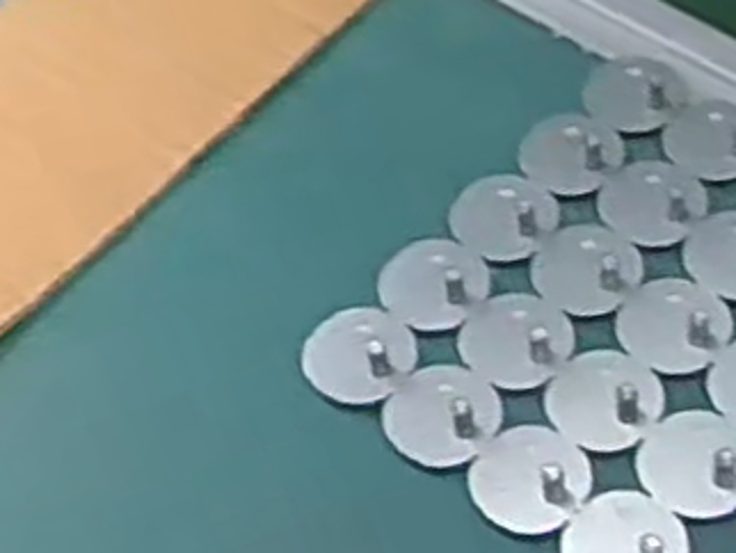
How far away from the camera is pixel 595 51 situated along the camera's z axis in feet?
2.33

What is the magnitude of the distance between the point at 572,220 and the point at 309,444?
0.491ft

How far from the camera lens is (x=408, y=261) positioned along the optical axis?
0.64m

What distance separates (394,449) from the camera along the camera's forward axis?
1.954 feet

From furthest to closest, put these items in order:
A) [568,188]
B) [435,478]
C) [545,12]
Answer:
[545,12] > [568,188] > [435,478]

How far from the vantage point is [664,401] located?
590 mm

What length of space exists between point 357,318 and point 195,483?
0.306 ft

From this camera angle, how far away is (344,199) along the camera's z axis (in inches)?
26.73

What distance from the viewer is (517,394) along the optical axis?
60.2 centimetres

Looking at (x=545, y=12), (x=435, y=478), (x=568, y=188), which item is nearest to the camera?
(x=435, y=478)

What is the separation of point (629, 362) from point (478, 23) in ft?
0.70

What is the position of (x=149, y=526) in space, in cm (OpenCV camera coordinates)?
(-8.5, 9.7, 60.0)

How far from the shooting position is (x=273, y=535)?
1.938 ft

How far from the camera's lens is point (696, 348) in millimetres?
601

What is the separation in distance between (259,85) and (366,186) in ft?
0.27

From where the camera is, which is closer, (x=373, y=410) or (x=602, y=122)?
(x=373, y=410)

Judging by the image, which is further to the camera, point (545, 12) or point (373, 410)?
point (545, 12)

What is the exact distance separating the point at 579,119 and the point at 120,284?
0.709 feet

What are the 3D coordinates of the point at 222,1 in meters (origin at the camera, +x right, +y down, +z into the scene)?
(-0.071, -0.136, 0.755)

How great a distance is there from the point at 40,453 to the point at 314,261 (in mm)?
138

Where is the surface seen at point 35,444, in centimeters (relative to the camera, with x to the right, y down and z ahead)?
(-13.4, 6.8, 62.7)

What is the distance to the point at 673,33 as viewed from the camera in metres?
0.71
